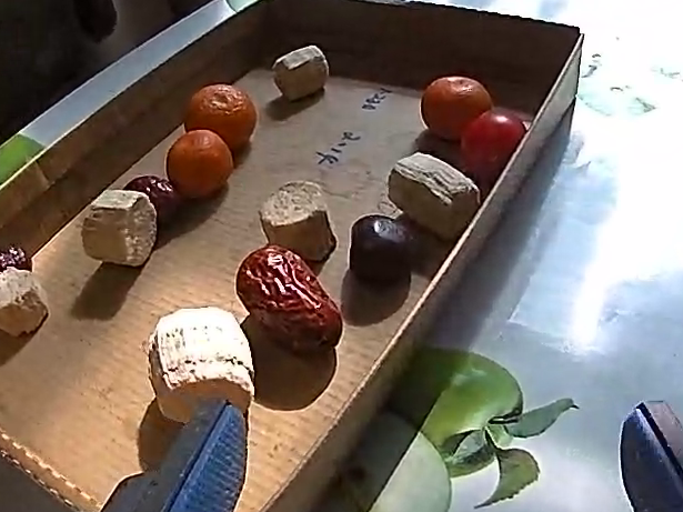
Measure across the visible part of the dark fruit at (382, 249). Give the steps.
True size ≈ 2.5 cm
Opposite edges: (381, 285), (384, 216)
Size in pixels = √((384 − 381)² + (285 − 216)²) = 69 px
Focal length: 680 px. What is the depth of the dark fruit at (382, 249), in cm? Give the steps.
Depth = focal length × true size / size in pixels = 680 × 2.5 / 69 = 24.6 cm
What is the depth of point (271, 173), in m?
0.314
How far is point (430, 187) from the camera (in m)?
0.260
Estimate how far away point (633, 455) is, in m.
0.104
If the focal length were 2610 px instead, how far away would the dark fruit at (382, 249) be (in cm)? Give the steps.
Depth = focal length × true size / size in pixels = 2610 × 2.5 / 69 = 94.6 cm
